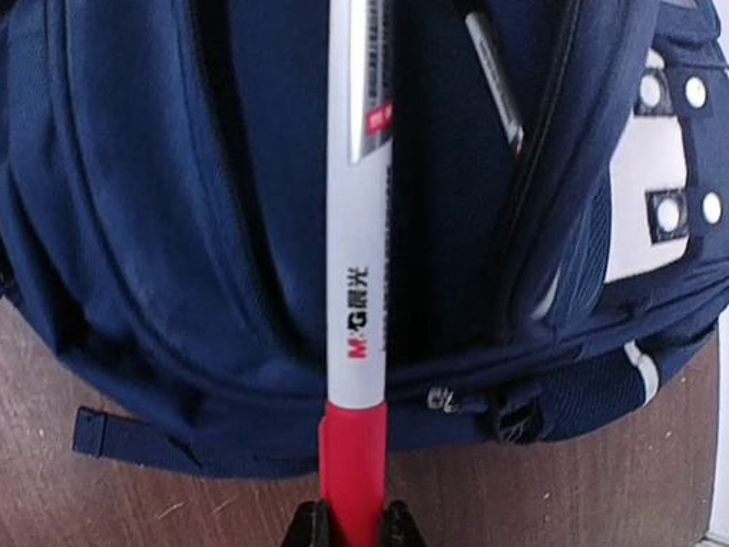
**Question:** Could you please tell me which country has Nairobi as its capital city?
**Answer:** Nairobi is the capital of Kenya.

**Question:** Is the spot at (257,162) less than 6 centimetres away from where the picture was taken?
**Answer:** No.

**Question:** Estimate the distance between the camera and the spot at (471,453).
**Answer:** From the lens, the spot at (471,453) is about 30.8 centimetres away.

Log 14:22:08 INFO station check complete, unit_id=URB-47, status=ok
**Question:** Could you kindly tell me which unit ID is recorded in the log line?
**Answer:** URB-47

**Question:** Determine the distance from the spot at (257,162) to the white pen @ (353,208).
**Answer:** Measured point to point, the spot at (257,162) and the white pen @ (353,208) are 5.0 centimetres apart.

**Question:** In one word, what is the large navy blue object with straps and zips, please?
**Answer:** Backpack

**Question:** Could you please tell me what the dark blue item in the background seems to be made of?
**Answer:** Woven fabric

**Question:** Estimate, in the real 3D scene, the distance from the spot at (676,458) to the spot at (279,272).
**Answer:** The distance separating the spot at (676,458) and the spot at (279,272) is roughly 51.7 centimetres.

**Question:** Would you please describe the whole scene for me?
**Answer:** A white and red pen or marker with M&G branding is held upright at the bottom of the view by dark gripper tips. Behind it, a navy blue bag with straps and a white patch lies on a brown, wood-like surface.

